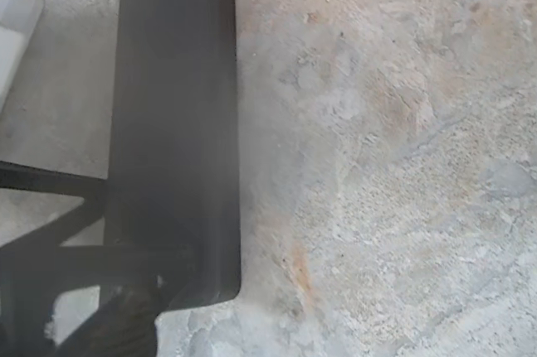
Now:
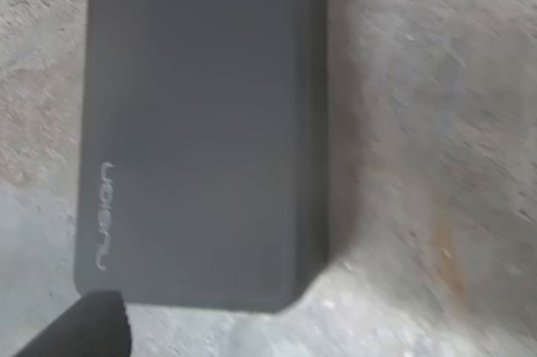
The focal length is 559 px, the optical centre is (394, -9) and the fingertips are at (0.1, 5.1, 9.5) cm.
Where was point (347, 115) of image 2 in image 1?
[249, 196]
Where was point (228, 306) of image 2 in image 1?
[192, 306]
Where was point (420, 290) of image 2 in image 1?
[289, 293]
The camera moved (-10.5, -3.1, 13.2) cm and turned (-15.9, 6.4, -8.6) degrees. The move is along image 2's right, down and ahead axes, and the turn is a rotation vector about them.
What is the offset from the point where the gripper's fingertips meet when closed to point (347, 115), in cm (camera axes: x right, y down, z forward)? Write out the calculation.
In image 1: (249, 196)
Lens distortion: small
With the camera's turn undone = (249, 196) rotated by (15.9, -6.4, 8.6) degrees = (173, 10)
Shift in x = 173 - 347 = -174 px
Pixels from centre = 173 - 394 = -221 px
Depth = (focal length * move right - pixels from centre * move ahead) / shift = (559 * (-10.5) - (-221) * 13.2) / (-174) = (-5869.5 - (-2917.2)) / (-174) = -2952.3 / (-174) = 17.0 cm
Right of the camera ~ -1.4 cm
Down from the camera ~ 3.5 cm
From the fingertips = (right, down, depth) - fingertips = (-1.4, 3.5, 17.0) - (0.1, 5.1, 9.5) = (-1.5, -1.6, 7.5) cm
Between the fingers? no
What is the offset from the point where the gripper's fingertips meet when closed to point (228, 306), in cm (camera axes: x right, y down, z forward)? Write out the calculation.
In image 1: (192, 306)
Lens distortion: small
With the camera's turn undone = (192, 306) rotated by (15.9, -6.4, 8.6) degrees = (111, 101)
Shift in y = 101 - 306 = -205 px
Pixels from centre = 101 - (-9) = 110 px
Depth = (focal length * move down - pixels from centre * move ahead) / shift = (559 * (-3.1) - 110 * 13.2) / (-205) = (-1732.9 - 1452) / (-205) = -3184.9 / (-205) = 15.5 cm
Right of the camera ~ -4.6 cm
Down from the camera ~ 8.1 cm
From the fingertips = (right, down, depth) - fingertips = (-4.6, 8.1, 15.5) - (0.1, 5.1, 9.5) = (-4.7, 3.0, 6.0) cm
Between the fingers? no
